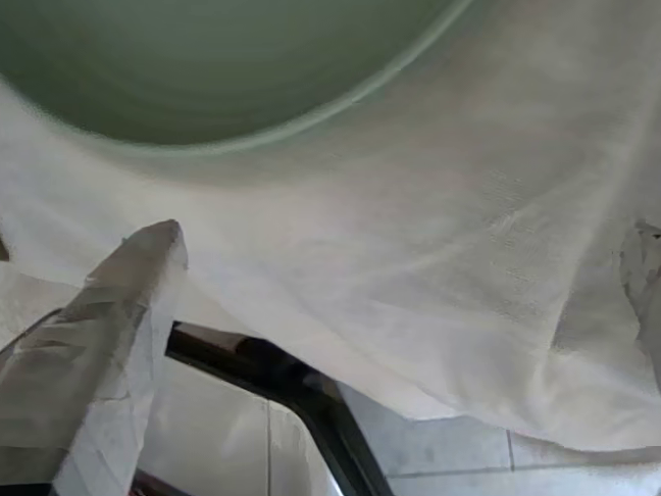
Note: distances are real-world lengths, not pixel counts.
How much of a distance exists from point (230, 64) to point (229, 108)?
0.57 inches

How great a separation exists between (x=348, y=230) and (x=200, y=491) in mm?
357

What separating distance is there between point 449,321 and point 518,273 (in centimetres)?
2.9

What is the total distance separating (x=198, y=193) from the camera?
19.2 cm

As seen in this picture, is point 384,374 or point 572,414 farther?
point 384,374

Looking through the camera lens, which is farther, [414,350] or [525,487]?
[525,487]

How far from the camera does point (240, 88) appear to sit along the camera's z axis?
0.602ft

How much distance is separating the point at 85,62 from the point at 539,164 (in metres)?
0.137

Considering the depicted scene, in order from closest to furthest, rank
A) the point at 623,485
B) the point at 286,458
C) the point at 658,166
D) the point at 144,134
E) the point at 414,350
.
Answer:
the point at 658,166
the point at 144,134
the point at 414,350
the point at 286,458
the point at 623,485

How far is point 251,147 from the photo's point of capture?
0.579 feet

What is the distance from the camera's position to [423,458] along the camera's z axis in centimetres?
66.6

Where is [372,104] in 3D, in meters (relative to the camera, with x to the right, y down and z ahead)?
(0.011, -0.036, 0.165)

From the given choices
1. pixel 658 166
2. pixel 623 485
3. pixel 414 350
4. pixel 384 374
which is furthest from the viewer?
pixel 623 485

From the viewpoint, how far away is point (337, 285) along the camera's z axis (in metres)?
0.203

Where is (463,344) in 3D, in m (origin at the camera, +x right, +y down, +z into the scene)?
(0.040, 0.029, 0.193)

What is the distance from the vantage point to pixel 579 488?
60.1cm

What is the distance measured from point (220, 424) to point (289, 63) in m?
0.352

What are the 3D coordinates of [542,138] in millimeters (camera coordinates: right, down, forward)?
(51, -26, 156)

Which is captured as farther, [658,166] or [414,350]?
[414,350]

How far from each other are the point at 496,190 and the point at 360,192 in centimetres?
3.5

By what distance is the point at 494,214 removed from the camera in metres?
0.164

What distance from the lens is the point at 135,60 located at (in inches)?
7.86

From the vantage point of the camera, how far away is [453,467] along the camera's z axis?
654 millimetres
